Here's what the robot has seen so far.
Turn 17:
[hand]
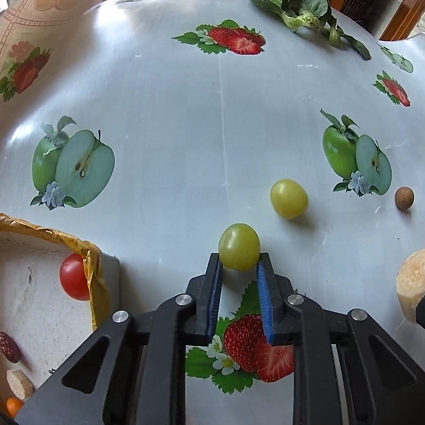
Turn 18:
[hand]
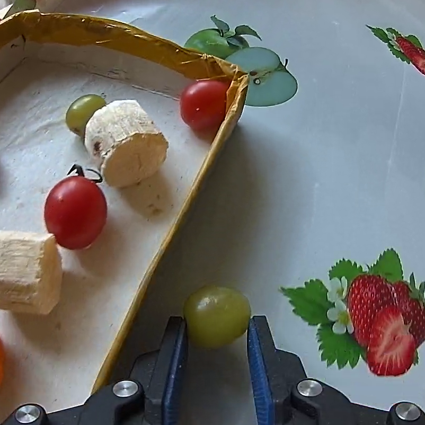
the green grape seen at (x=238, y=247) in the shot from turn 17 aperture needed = 0.02 meters
